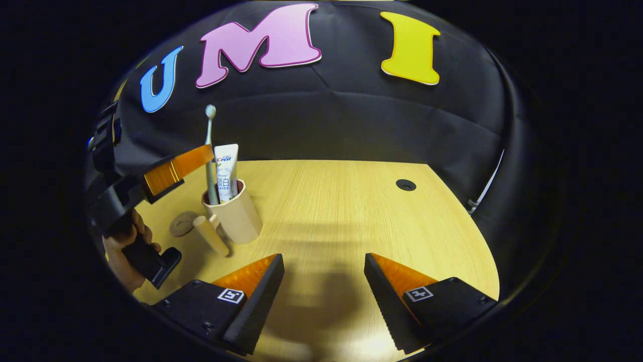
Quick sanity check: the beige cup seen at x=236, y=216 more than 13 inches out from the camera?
no
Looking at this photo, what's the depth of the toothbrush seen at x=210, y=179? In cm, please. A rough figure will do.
20
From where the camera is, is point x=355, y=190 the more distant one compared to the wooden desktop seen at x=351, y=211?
yes
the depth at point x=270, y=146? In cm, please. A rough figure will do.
48
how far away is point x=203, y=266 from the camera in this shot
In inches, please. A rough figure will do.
7
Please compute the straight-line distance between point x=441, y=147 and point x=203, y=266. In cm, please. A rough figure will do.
70
